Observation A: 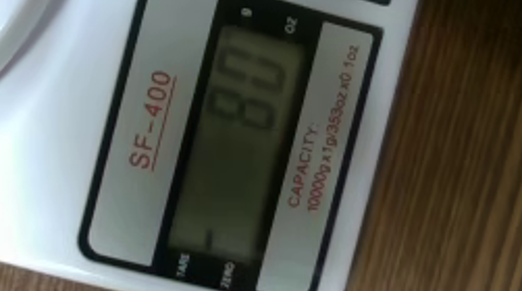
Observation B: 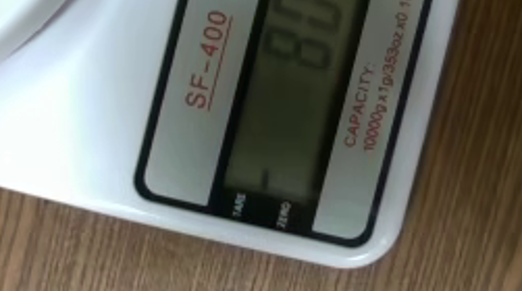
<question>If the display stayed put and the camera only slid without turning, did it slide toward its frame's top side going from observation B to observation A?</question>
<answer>yes</answer>
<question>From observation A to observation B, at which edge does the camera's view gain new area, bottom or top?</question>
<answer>bottom</answer>
